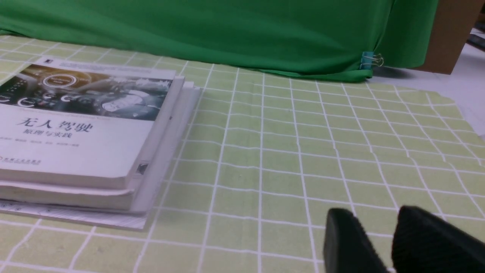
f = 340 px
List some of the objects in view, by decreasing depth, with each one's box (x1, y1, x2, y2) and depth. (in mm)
brown cardboard box: [414, 0, 485, 74]; 626 mm
green cloth: [375, 0, 438, 68]; 619 mm
blue binder clip: [359, 52, 384, 70]; 611 mm
green cloth: [0, 0, 415, 82]; 600 mm
book: [0, 57, 184, 190]; 382 mm
green cloth: [0, 36, 485, 273]; 380 mm
book: [0, 83, 200, 213]; 370 mm
book: [0, 88, 200, 230]; 302 mm

